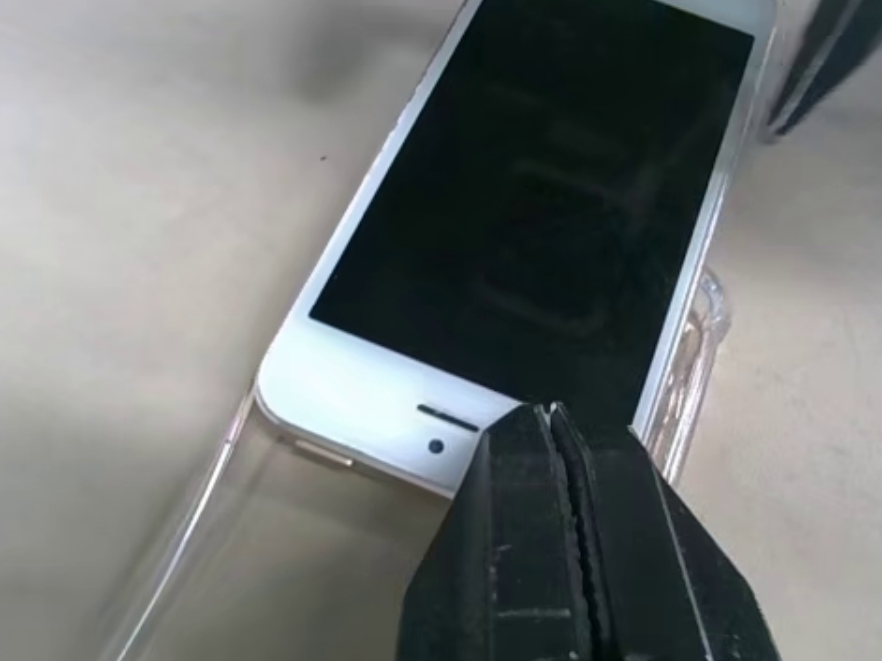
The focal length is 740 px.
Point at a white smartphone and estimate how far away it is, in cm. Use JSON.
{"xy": [510, 263], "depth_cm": 11.9}
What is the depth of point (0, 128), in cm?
12.8
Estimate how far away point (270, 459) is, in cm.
10.5
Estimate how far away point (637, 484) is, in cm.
7.1
